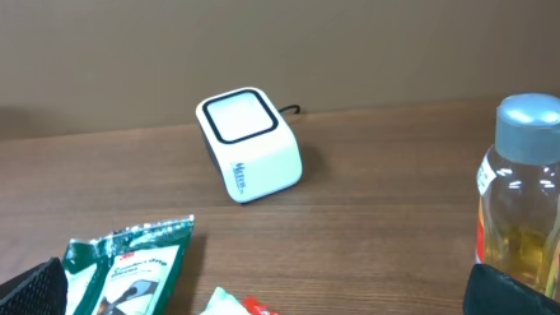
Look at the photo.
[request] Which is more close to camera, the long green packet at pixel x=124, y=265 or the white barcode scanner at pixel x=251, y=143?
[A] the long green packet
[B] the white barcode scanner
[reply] [A] the long green packet
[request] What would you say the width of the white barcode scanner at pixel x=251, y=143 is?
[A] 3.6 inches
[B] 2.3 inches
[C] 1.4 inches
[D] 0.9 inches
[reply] [A] 3.6 inches
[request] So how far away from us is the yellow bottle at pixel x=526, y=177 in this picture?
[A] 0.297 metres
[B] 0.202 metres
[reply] [B] 0.202 metres
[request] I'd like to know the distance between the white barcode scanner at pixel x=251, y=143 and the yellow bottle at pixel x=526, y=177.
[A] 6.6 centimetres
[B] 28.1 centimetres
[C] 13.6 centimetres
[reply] [B] 28.1 centimetres
